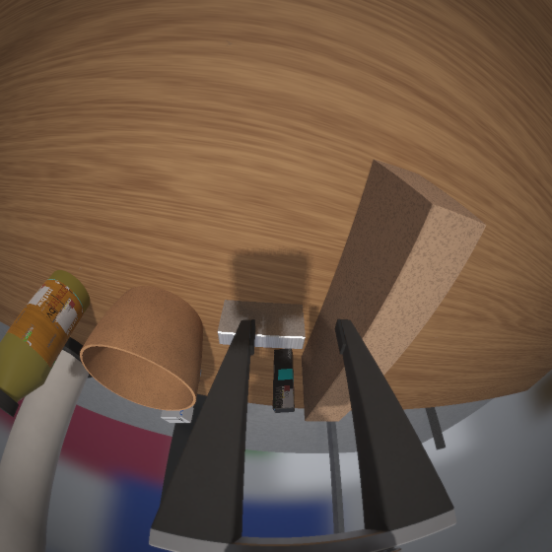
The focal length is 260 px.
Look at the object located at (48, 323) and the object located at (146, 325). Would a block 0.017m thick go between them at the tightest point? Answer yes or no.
Yes.
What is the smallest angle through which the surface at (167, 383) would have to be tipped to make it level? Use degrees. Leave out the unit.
85
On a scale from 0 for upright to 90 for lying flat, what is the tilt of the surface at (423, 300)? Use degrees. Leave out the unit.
90
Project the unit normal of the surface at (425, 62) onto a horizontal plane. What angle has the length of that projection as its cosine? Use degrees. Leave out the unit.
90
